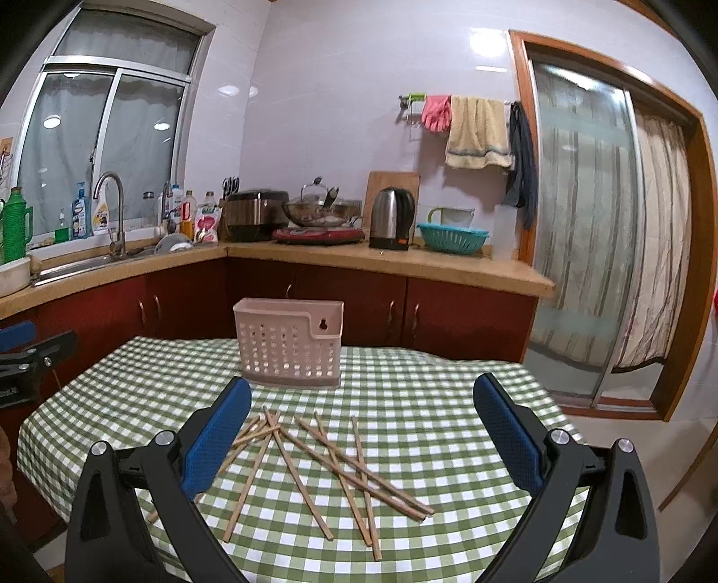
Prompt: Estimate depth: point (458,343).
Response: I'd say 73.9 cm.

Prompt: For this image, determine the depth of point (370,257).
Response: Approximately 76.6 cm.

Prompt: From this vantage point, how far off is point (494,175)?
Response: 103.5 cm, roughly.

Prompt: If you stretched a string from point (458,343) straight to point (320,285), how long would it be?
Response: ~45.4 cm

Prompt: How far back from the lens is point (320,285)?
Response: Point (320,285) sits about 86.1 cm away.

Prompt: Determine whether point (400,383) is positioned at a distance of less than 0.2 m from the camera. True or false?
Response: False

